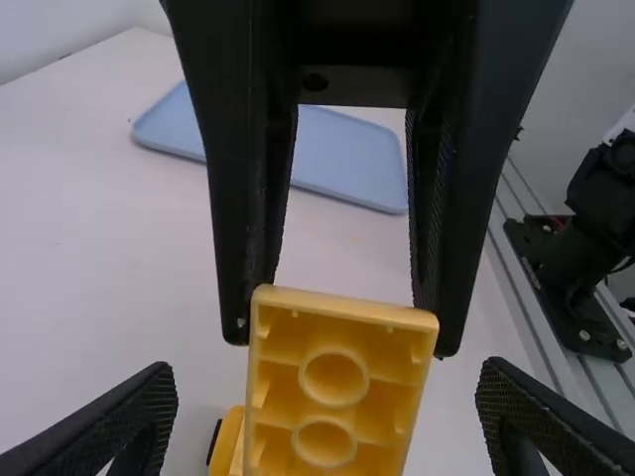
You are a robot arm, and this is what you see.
> To get the tool pointing straight at the block, which way do I go and by how much? Answer in millimeters. Return JSON. Count right and down as positive.
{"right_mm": 1, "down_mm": -17}
